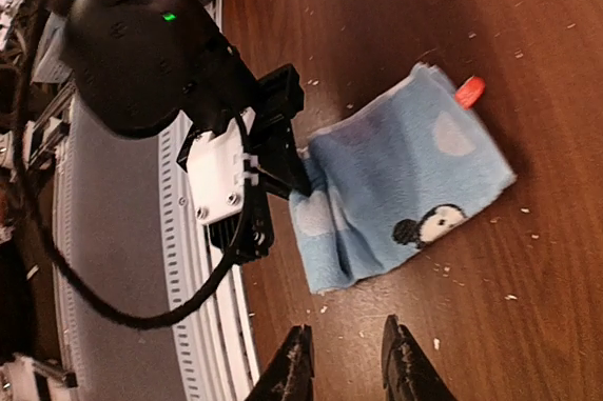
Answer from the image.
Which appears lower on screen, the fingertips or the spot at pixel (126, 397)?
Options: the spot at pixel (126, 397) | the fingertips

the spot at pixel (126, 397)

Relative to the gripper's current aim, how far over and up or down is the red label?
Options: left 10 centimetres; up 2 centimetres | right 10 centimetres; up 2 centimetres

right 10 centimetres; up 2 centimetres

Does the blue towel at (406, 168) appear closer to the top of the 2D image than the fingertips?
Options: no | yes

yes

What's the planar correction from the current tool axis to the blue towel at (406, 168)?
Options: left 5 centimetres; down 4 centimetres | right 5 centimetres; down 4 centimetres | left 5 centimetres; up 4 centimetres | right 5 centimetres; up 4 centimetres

right 5 centimetres; down 4 centimetres

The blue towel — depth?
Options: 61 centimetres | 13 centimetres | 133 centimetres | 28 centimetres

28 centimetres

